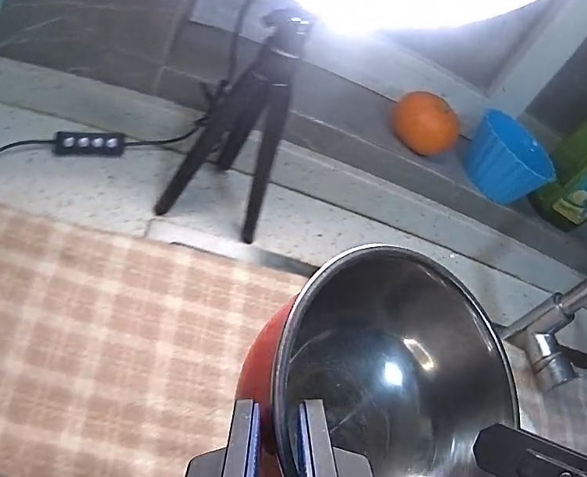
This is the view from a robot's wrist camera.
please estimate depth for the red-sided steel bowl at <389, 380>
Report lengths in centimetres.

Roughly 18 cm from the viewpoint.

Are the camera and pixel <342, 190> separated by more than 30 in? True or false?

false

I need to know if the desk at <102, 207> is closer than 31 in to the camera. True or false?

true

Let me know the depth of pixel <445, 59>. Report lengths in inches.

I'd say 22 in.

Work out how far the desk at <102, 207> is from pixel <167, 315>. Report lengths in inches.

About 5 in, straight-line.

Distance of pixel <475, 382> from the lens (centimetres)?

Maybe 18 cm.

